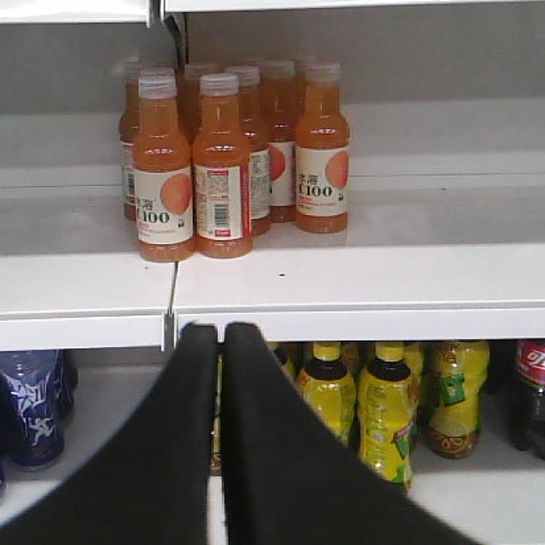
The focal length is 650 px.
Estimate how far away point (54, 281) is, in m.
0.683
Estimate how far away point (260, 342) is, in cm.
10.7
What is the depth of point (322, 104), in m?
0.745
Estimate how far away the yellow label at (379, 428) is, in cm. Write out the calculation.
True size ≈ 5.4 cm
Edges: (360, 428), (411, 428)
Apparent size = 411 - 360 = 51 px
Depth = focal length × true size / apparent size = 650 × 5.4 / 51 = 68.8 cm
